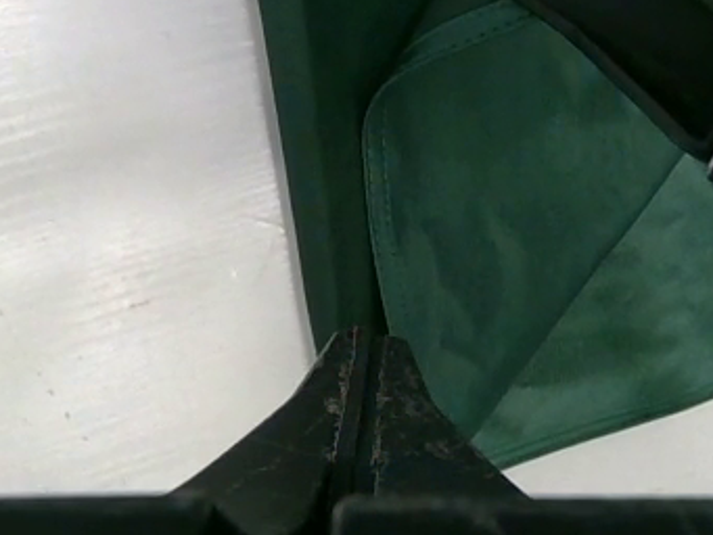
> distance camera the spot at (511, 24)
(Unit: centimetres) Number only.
23.2
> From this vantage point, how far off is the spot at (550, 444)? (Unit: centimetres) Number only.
29.0
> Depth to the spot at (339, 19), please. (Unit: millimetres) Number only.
217
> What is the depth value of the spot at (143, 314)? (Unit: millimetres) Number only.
232
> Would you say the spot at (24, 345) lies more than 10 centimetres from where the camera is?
Yes
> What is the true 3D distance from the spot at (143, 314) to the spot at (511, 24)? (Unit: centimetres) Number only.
13.3
